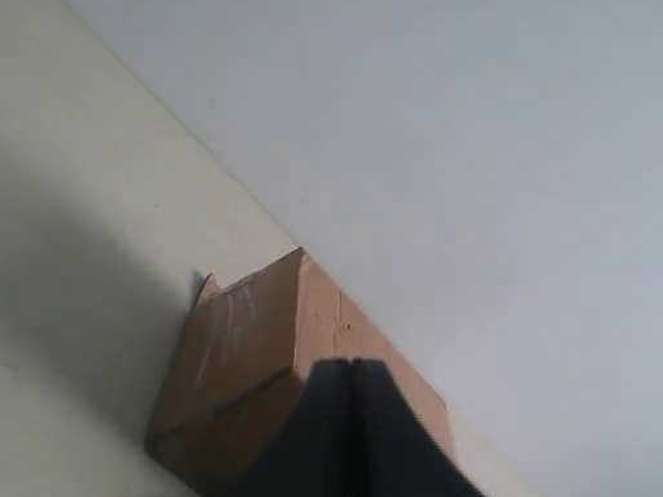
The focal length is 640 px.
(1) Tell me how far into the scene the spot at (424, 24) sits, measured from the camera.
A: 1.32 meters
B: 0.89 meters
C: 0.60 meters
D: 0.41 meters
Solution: C
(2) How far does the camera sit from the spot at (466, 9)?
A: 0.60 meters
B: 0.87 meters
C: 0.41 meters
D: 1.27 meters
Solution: A
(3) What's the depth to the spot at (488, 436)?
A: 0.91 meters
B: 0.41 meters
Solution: A
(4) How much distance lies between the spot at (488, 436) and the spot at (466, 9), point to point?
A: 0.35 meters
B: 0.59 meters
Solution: B
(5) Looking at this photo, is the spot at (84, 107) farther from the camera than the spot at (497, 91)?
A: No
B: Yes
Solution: A
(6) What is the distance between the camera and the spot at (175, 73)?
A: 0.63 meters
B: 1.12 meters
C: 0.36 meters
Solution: A
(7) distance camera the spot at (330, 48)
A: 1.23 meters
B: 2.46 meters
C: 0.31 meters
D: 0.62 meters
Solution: D
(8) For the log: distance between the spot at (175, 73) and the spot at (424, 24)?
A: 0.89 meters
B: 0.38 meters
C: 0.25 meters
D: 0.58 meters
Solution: C
